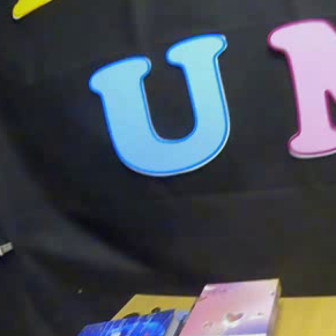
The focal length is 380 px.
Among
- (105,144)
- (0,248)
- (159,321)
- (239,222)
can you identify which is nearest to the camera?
(159,321)

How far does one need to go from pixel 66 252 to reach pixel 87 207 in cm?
19.3

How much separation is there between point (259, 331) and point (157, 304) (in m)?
0.437

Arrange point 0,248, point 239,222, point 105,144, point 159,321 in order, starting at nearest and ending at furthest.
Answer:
point 159,321, point 239,222, point 105,144, point 0,248

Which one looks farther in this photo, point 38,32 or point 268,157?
point 38,32

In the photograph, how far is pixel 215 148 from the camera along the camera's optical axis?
81.2cm

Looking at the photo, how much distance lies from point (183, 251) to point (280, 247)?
251 mm

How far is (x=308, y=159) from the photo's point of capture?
0.728 metres

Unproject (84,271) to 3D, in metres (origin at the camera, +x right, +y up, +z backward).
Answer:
(-0.265, -0.339, -1.092)

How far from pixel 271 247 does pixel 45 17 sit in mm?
918

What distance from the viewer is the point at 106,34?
866mm

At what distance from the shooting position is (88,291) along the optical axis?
1.106m

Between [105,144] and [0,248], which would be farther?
[0,248]

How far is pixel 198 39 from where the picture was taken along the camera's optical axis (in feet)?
2.522

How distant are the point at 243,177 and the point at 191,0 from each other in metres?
0.463

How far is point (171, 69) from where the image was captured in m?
0.811

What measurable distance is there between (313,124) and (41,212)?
80.9 centimetres

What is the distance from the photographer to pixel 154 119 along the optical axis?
86.0cm

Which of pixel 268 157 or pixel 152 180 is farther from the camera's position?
pixel 152 180

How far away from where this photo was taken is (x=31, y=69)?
99.7 cm

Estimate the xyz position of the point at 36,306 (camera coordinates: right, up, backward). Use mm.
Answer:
(-451, -466, -1091)

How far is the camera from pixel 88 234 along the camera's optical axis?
1.077 metres

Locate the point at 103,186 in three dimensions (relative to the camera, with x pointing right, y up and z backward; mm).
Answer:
(-169, -49, -978)
